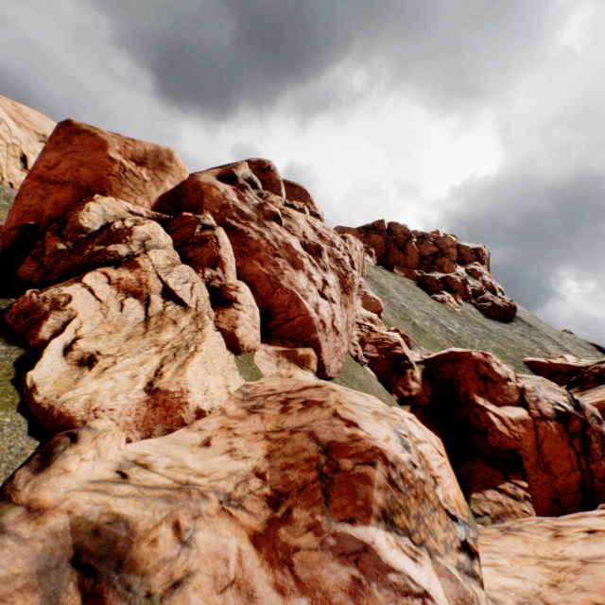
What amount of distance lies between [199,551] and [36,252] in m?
7.03

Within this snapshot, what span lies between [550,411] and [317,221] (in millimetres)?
13652

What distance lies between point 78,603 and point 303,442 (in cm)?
296

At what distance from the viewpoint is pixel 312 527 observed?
3.74m

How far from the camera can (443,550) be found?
3.85 m

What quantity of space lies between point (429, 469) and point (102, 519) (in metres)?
9.48

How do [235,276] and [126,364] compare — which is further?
[235,276]

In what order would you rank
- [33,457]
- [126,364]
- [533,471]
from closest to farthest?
[33,457]
[126,364]
[533,471]

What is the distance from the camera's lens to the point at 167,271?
7617mm

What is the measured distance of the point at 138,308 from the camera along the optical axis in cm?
674

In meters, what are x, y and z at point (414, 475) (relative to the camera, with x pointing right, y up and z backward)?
(1.63, -2.50, -4.39)

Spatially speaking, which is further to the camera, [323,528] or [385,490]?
[385,490]

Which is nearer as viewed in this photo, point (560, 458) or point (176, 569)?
point (176, 569)

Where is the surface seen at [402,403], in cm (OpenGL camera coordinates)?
(435, -439, -1319)

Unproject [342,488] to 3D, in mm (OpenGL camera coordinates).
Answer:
(541, -2499, -4070)

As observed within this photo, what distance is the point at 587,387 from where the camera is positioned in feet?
101

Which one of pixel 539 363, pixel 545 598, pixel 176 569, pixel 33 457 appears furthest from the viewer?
pixel 539 363

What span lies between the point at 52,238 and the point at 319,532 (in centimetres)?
760

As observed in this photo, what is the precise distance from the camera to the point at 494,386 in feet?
46.1

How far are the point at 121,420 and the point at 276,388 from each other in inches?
122

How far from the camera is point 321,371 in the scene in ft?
32.7

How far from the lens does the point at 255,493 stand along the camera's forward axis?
13.6 feet

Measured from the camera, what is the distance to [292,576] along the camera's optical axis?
3291 millimetres
